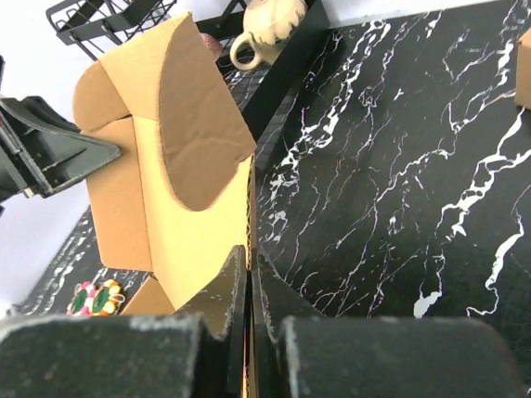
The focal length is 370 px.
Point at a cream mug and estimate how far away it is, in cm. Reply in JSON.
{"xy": [277, 11], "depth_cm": 51.0}
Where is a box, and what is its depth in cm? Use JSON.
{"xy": [530, 96], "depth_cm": 30.2}
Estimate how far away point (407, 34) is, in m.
0.453
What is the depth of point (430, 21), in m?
0.439
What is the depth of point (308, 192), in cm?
42.3
